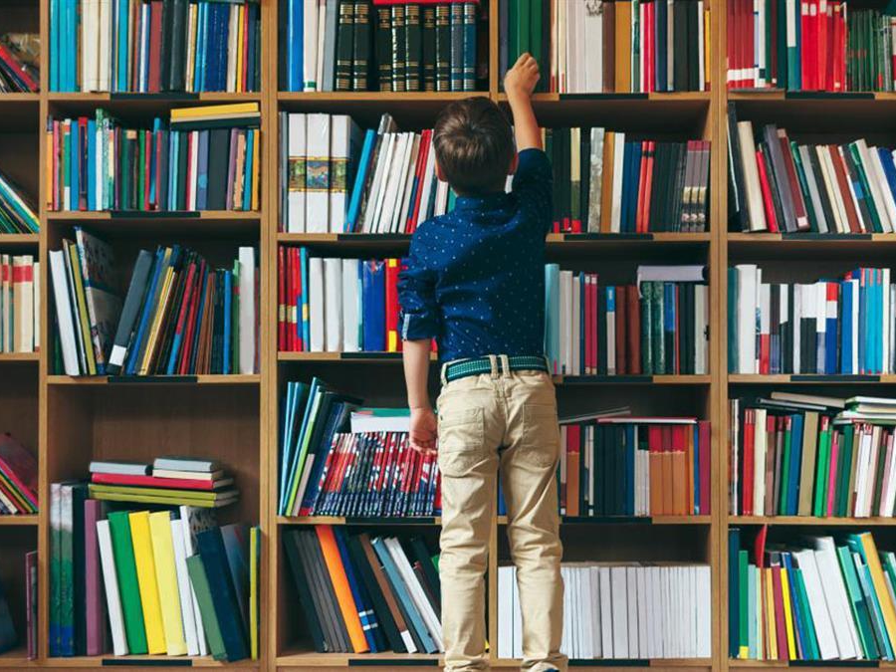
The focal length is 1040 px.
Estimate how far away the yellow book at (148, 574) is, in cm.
283.4
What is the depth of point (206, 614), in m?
2.750
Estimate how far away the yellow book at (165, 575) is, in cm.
282.2
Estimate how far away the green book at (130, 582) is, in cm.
283.6
